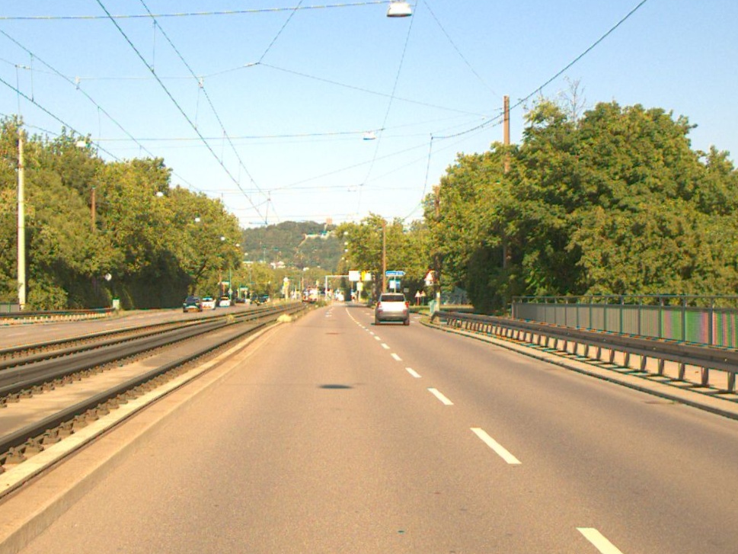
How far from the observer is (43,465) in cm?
961

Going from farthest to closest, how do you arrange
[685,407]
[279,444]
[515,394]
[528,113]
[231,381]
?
[528,113] > [231,381] > [515,394] > [685,407] > [279,444]

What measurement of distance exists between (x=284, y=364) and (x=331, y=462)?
14.7 meters

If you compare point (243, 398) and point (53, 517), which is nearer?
point (53, 517)

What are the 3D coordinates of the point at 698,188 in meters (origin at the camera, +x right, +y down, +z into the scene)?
(15.15, -3.86, 56.75)

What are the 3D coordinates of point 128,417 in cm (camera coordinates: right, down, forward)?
(-257, 143, 1310)

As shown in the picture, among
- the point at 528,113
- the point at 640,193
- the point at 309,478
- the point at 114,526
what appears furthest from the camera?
the point at 528,113

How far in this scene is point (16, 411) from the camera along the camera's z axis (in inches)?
589

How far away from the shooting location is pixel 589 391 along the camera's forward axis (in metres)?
19.7

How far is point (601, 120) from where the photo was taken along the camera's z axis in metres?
60.8

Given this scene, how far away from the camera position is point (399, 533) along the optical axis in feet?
26.2

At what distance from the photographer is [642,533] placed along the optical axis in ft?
26.2

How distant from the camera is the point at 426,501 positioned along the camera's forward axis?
9.03m

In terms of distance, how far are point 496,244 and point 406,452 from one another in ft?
206

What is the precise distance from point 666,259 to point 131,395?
4003 cm

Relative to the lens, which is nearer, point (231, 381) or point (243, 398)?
point (243, 398)

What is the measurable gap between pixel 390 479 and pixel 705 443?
4.45 metres

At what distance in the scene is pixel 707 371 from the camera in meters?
22.6

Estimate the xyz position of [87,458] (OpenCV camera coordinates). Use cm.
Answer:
(-231, 142, 1008)

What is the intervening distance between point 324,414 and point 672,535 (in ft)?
25.0

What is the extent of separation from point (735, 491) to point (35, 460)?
5.62m

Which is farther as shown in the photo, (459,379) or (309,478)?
(459,379)

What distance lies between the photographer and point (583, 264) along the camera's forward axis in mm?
63516
